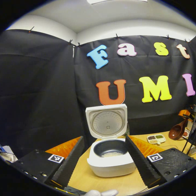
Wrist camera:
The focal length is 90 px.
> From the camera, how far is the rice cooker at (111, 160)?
0.26 m
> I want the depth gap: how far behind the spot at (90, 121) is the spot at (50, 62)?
0.22 m
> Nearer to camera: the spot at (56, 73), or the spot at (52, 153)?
the spot at (52, 153)
